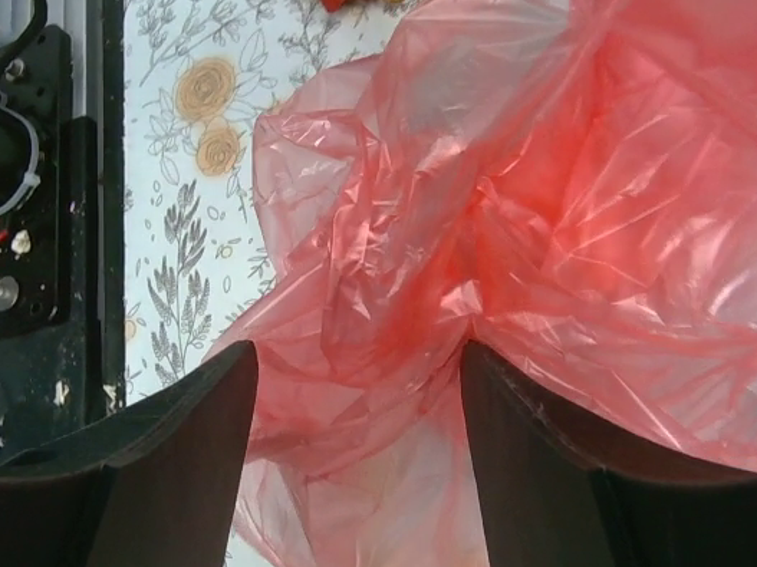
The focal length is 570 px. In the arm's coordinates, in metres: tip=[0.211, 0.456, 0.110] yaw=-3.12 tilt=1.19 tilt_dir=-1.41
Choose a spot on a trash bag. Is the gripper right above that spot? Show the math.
Trash bag: pixel (635, 210)
Spot straight below the gripper: (429, 388)
Error right in the picture ≈ 0.080 m
Error up in the picture ≈ 0.054 m
Picture right, in the arm's axes = (cos(yaw), sin(yaw)) = (cos(-3.12), sin(-3.12)) = (-1.000, -0.022)
Picture up, in the arm's axes = (-sin(yaw), cos(yaw)) = (0.022, -1.000)
Move = error right * picture right + error up * picture up = 0.080 * (-1.000, -0.022) + 0.054 * (0.022, -1.000) = (-0.079, -0.056) m
Goal = tip + move = (0.211, 0.456) + (-0.079, -0.056) = (0.132, 0.400) m
Distance to move = sqrt((-0.079)^2 + (-0.056)^2) = 0.097 m
Lined up (within 0.02 m)? 0.097 >= 0.02, so no
